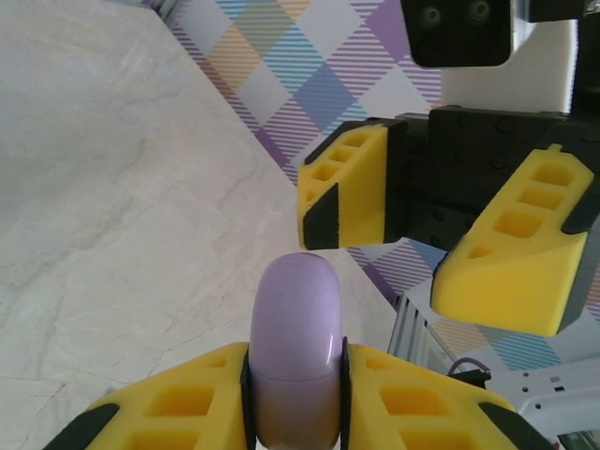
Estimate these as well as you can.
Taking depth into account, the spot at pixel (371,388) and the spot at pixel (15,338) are 29.1 cm apart.
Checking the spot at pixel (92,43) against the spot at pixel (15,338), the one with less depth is the spot at pixel (15,338).
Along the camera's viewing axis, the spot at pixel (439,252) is 69.2 cm out.
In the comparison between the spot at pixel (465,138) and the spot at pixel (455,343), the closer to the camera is the spot at pixel (465,138).
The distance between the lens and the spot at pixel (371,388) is 6.7 cm.
